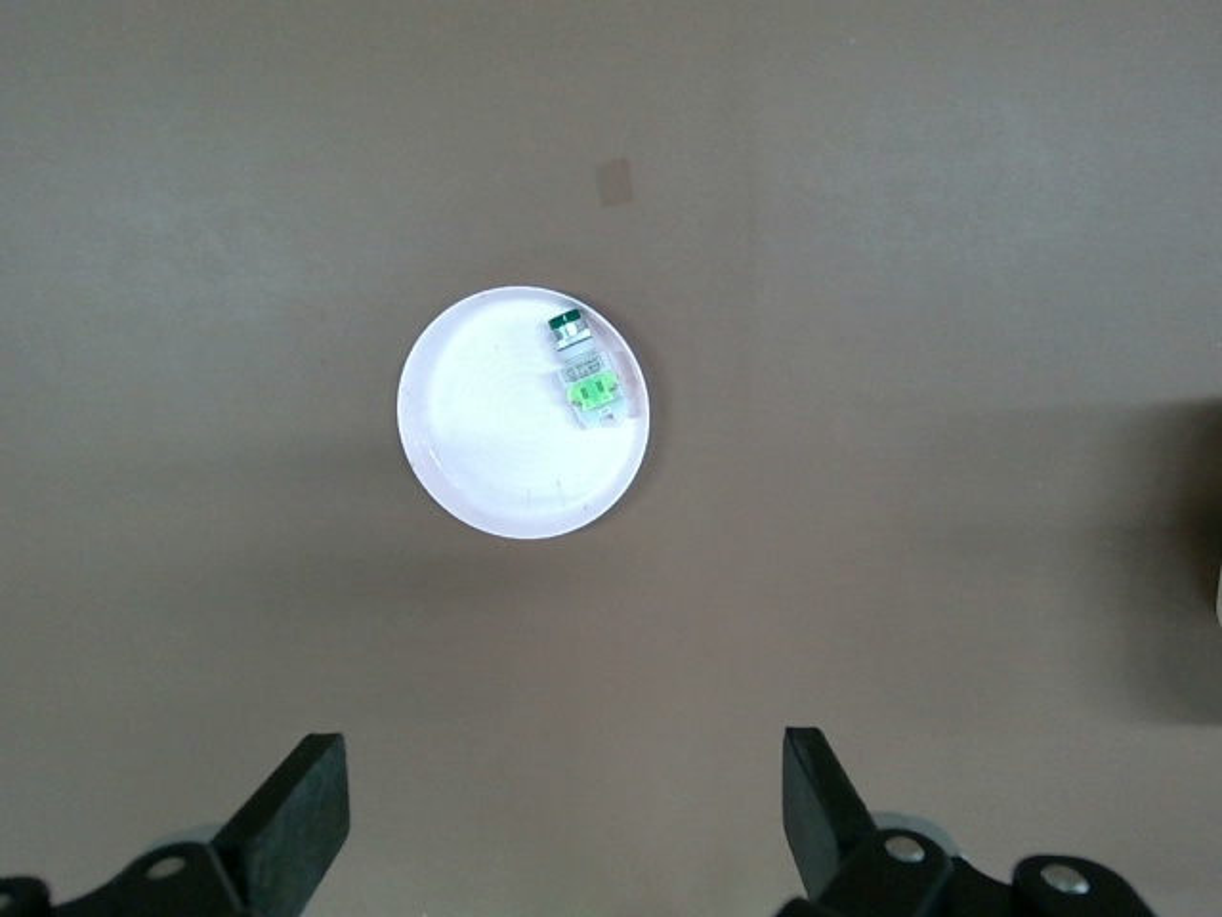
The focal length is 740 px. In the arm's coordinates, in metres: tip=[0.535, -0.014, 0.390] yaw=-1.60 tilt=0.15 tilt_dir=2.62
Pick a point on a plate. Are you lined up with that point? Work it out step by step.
Plate: pixel (499, 447)
Spot straight below the gripper: (639, 436)
Offset right in the image: about -0.107 m
Offset up in the image: about -0.009 m
Image right, in the arm's axes = (cos(yaw), sin(yaw)) = (cos(-1.60), sin(-1.60)) = (-0.029, -1.000)
Image up, in the arm's axes = (-sin(yaw), cos(yaw)) = (1.000, -0.029)
Move = offset right * image right + offset up * image up = -0.107 * (-0.029, -1.000) + (-0.009) * (1.000, -0.029) = (-0.006, 0.107) m
New position = tip + move = (0.535, -0.014) + (-0.006, 0.107) = (0.529, 0.093) m
Length of the move = sqrt((-0.006)^2 + 0.107^2) = 0.107 m
Lined up (within 0.02 m)? 0.107 >= 0.02, so no
